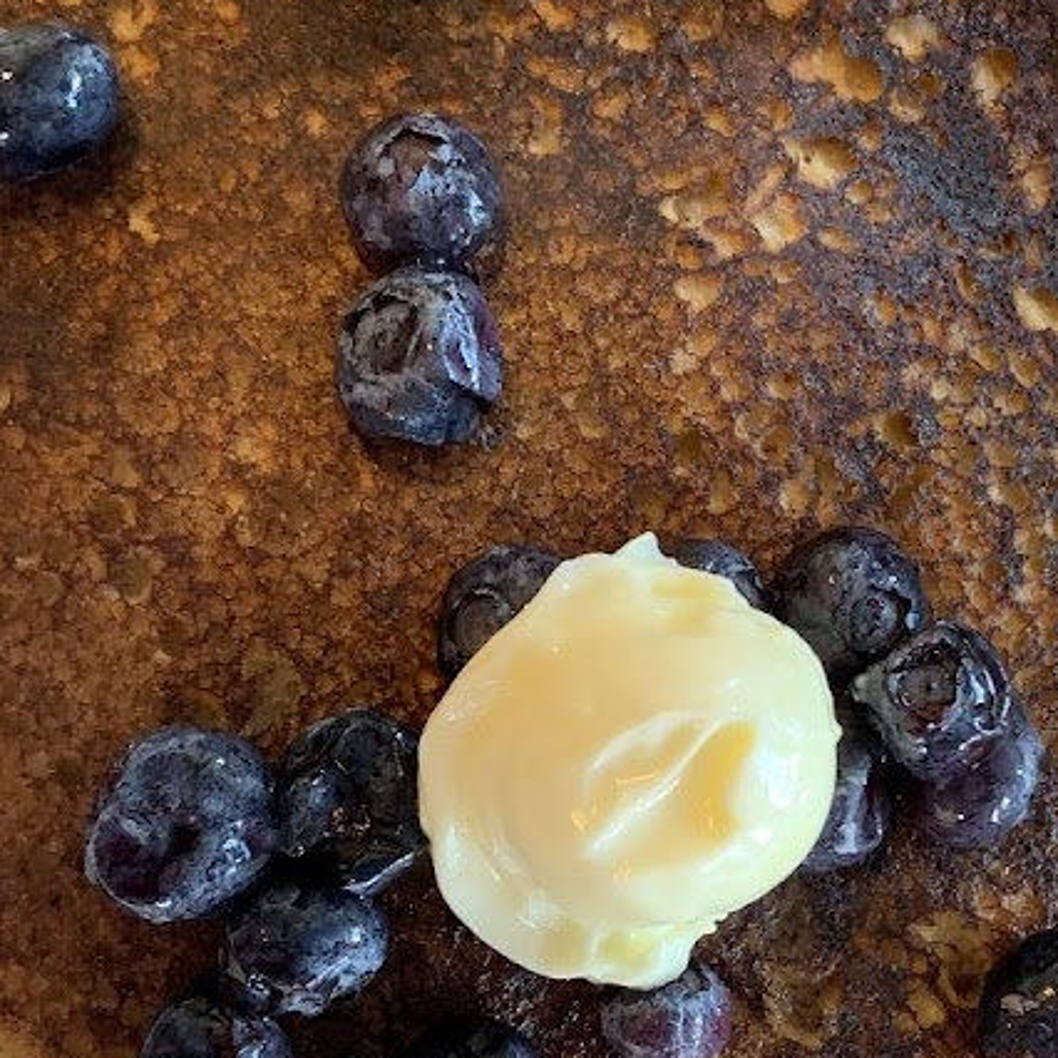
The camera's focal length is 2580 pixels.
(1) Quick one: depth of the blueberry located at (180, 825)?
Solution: 22.0 cm.
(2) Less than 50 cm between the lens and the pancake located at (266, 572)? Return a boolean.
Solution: True
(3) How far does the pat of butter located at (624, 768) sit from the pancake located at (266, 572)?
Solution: 4.5 cm.
